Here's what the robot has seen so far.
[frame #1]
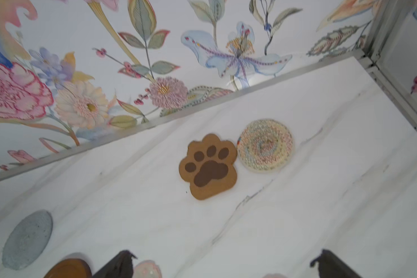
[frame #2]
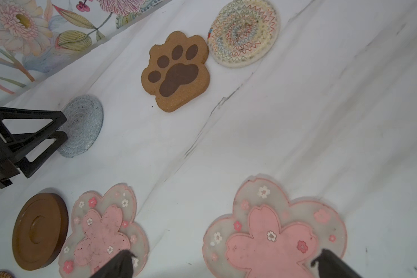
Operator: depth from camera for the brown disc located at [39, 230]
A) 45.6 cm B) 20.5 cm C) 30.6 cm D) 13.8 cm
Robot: C
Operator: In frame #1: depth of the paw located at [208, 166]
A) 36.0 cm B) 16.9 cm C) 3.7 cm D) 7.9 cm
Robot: A
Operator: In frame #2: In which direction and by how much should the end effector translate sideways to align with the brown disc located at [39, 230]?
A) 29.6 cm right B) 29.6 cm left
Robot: B
